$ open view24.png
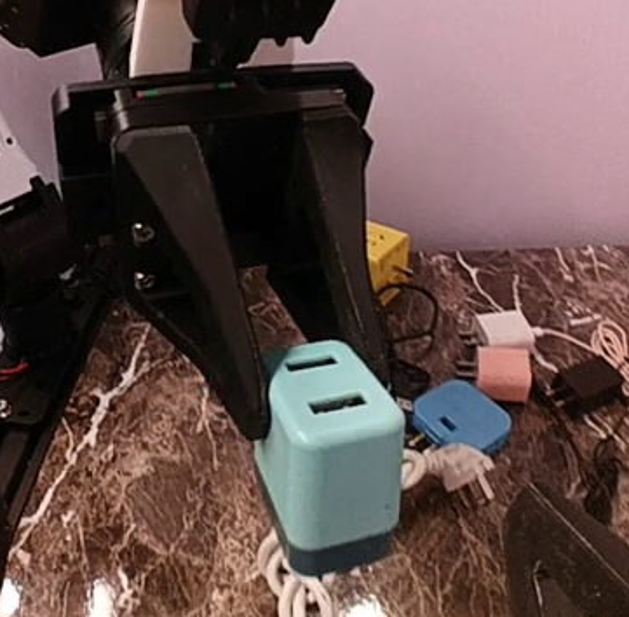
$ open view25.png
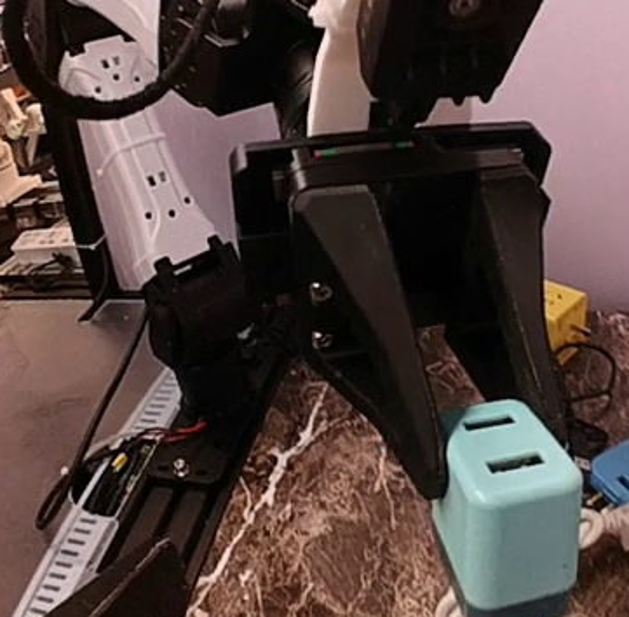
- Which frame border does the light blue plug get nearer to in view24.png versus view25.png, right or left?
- left
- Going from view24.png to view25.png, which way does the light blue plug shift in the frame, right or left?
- right
